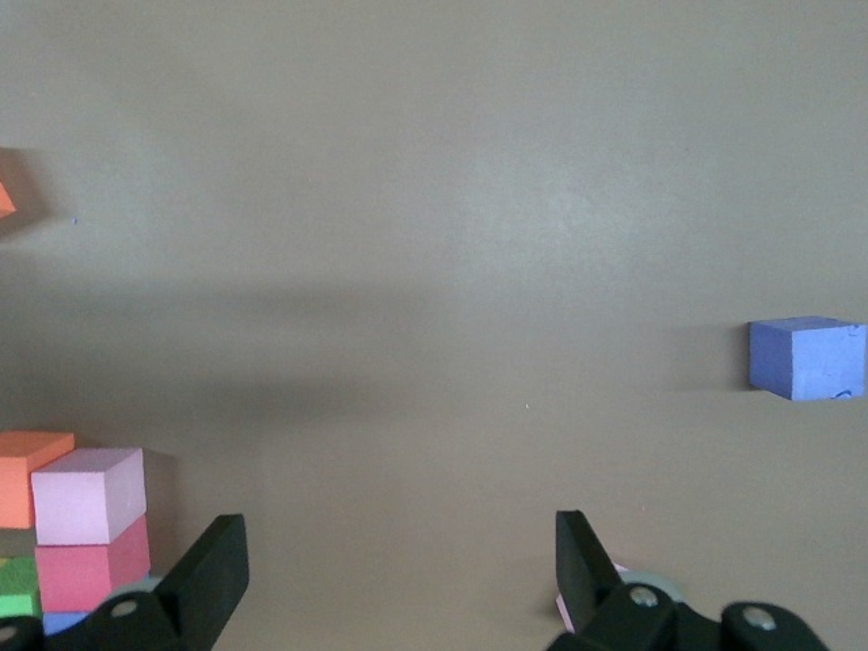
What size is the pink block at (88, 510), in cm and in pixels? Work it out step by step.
Actual size ≈ 8.2 cm
Endpoints: (88, 449), (88, 544)
Size in pixels = 544 − 449 = 95 px
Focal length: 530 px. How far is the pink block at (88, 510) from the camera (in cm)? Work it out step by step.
Depth = focal length × actual size / size in pixels = 530 × 8.2 / 95 = 45.7 cm
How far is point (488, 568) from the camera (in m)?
0.505
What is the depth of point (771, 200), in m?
0.461
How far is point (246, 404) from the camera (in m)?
0.479
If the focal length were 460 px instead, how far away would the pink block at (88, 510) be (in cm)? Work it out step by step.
Depth = focal length × actual size / size in pixels = 460 × 8.2 / 95 = 39.7 cm
